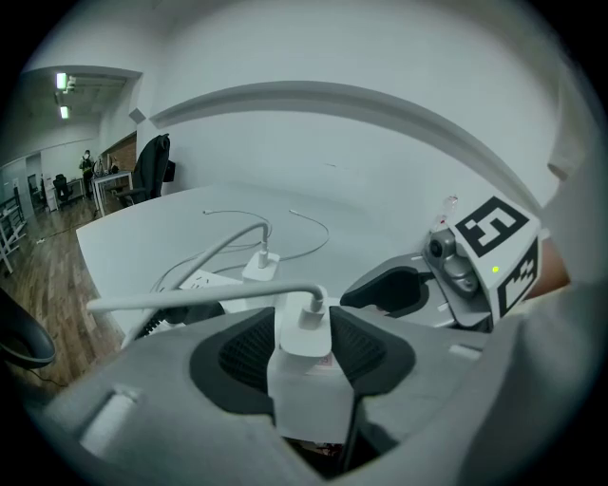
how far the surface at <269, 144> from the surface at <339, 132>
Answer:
The actual distance between the surface at <269, 144> and the surface at <339, 132> is close to 53.8 centimeters.
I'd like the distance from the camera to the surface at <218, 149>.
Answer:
The surface at <218, 149> lies at roughly 109.2 centimeters from the camera.
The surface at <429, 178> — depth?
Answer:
In camera coordinates, the surface at <429, 178> has a depth of 78.4 centimeters.
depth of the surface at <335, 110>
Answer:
The distance from the camera to the surface at <335, 110> comes out to 77.2 centimeters.
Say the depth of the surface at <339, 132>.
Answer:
The camera is separated from the surface at <339, 132> by 83.5 centimeters.
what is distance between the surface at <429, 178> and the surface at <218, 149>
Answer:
The Euclidean distance from the surface at <429, 178> to the surface at <218, 149> measures 177.6 centimeters.
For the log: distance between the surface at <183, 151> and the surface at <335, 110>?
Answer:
The distance of the surface at <183, 151> from the surface at <335, 110> is about 163.6 centimeters.
